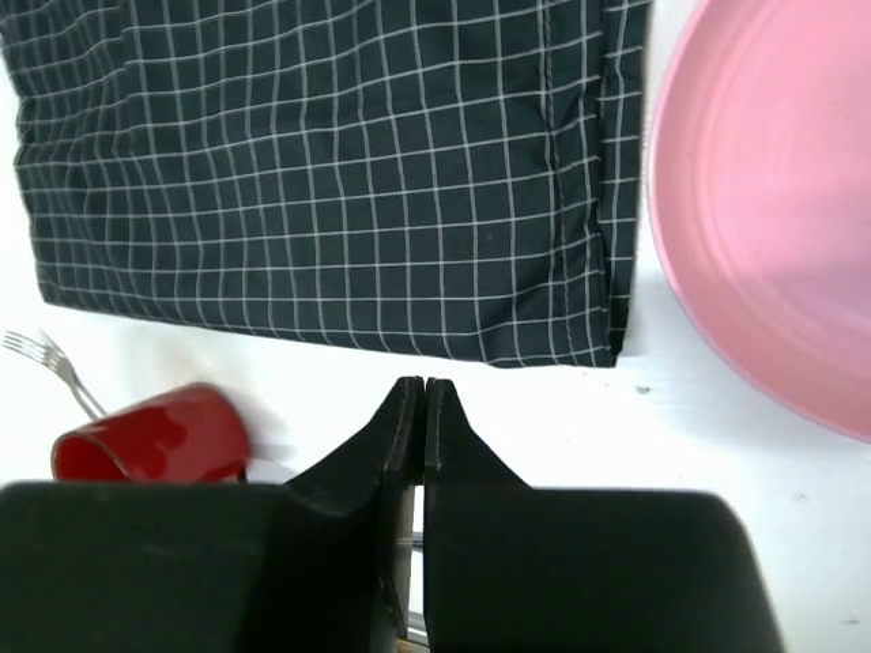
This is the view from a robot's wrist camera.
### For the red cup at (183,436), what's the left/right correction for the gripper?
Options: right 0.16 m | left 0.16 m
left 0.16 m

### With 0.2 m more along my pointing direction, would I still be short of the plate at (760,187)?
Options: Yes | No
No

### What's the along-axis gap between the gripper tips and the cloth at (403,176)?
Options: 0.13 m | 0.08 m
0.13 m

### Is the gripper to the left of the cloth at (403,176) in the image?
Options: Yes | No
No

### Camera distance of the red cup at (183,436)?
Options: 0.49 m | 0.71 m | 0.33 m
0.33 m

